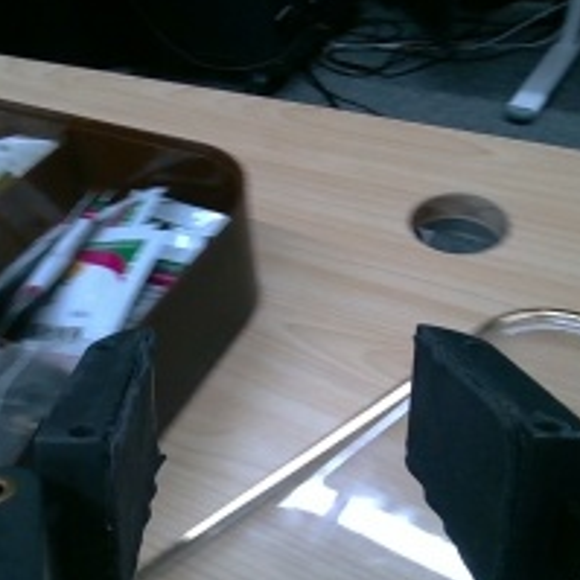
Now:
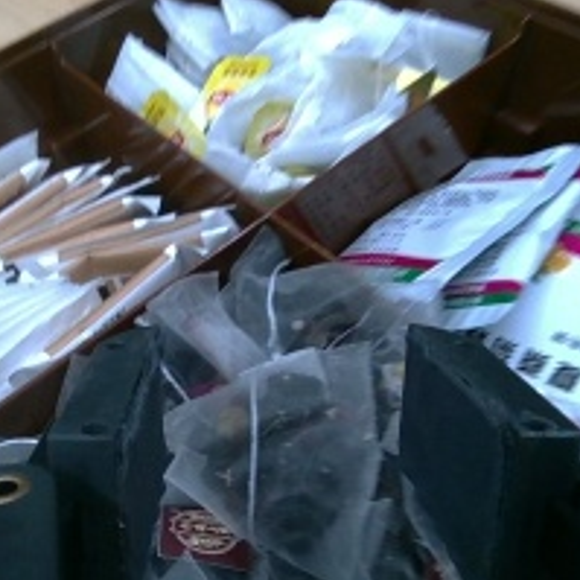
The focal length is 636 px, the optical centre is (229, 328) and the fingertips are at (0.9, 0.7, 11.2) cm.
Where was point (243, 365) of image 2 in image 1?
out of view
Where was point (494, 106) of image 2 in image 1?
[78, 185]
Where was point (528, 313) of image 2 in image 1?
[57, 304]
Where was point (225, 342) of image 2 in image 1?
out of view
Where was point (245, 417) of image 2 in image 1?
out of view
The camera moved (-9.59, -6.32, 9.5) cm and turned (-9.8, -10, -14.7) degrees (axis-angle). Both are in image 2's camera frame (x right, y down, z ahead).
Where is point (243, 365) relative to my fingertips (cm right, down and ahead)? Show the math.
Same point in image 1: out of view, so can't triangulate
Depth by eye ≈ 15.5 cm
Right of the camera = (x − centre x) × depth / focal length = (243 − 229) × 15.5 / 636 = 0.3 cm
Down from the camera = (y − centre y) × depth / focal length = (365 − 328) × 15.5 / 636 = 0.9 cm
Offset = (right, down, depth) − fingertips = (0.3, 0.9, 15.5) − (0.9, 0.7, 11.2) = (-0.6, 0.2, 4.3) cm
Between the fingers? no
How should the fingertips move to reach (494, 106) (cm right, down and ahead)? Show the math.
Same point in image 1: (78, 185)
Lens distortion: small
With the camera's turn undone = (78, 185) rotated by (9.8, 10, 14.7) degrees = (242, 49)
Parallax in x = 242 − 494 = -252 px
Pixels from centre = 242 − 229 = 13 px
Depth = (focal length × move right − pixels from centre × move ahead) / parallax = (636 × (-9.59) − 13 × 9.5) / (-252) = (-6099.24 − 123.5) / (-252) = -6222.74 / (-252) = 24.7 cm
Right of the camera = (x − centre x) × depth / focal length = (494 − 229) × 24.7 / 636 = 10.3 cm
Down from the camera = (y − centre y) × depth / focal length = (106 − 328) × 24.7 / 636 = -8.6 cm
Offset = (right, down, depth) − fingertips = (10.3, -8.6, 24.7) − (0.9, 0.7, 11.2) = (9.4, -9.3, 13.5) cm
Between the fingers? no
